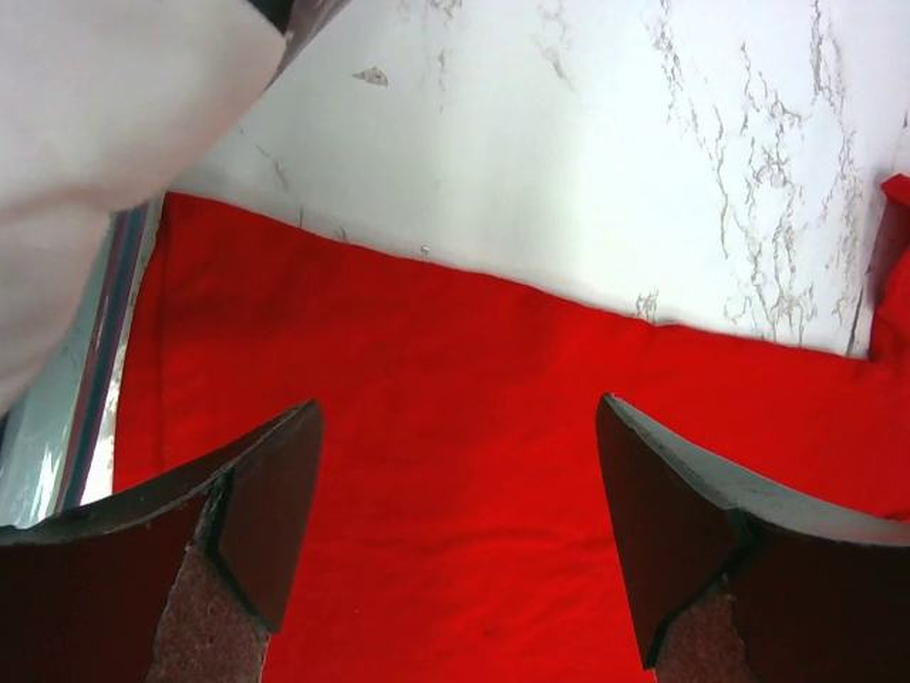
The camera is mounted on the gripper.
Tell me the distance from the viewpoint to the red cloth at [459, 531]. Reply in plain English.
231 mm, roughly.

